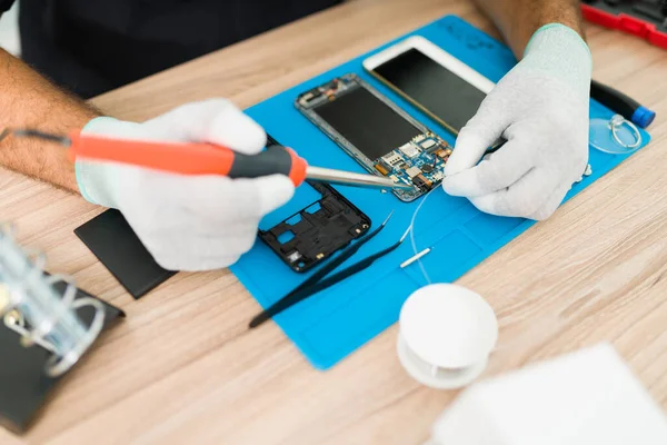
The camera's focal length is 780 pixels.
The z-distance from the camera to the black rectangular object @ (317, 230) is 60 cm.
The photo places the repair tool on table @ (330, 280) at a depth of 57 cm.
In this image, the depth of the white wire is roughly 60 cm.
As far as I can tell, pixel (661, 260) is 59 cm from the camera.
